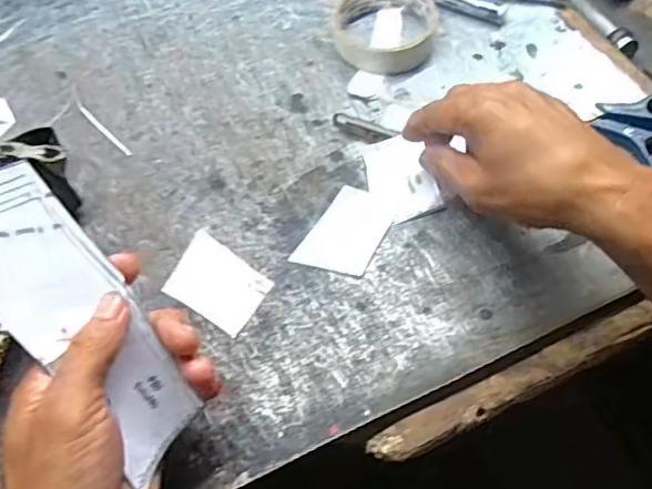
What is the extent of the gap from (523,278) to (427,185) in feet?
0.300

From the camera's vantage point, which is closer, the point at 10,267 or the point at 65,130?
the point at 10,267

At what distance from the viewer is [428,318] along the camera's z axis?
1.255 ft

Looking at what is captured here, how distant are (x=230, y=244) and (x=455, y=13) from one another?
279mm

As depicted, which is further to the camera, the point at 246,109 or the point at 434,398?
the point at 246,109

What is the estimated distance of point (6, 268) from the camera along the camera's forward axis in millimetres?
294

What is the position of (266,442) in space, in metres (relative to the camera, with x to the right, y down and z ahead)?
(-0.032, 0.109, 0.352)

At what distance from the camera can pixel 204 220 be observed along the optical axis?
436mm

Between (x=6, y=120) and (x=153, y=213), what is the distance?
0.145 meters

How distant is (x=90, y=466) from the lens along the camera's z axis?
26.8cm

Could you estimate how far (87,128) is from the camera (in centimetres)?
48.0

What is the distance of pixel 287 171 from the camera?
45.4cm

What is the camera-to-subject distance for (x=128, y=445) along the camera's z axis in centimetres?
31.4

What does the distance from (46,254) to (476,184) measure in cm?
21.9

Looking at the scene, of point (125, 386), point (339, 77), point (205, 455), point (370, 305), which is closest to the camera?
point (125, 386)

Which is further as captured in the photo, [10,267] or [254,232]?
[254,232]

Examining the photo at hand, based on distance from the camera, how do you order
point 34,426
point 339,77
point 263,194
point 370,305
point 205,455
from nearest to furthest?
point 34,426
point 205,455
point 370,305
point 263,194
point 339,77

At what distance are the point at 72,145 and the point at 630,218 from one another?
37.9 cm

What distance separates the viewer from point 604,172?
12.00 inches

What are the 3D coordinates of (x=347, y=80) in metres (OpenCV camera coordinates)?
(0.017, -0.129, 0.494)

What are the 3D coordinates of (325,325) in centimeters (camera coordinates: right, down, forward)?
(0.0, 4.9, 38.8)

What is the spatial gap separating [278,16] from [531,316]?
1.095 ft

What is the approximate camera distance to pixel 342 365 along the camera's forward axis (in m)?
0.372
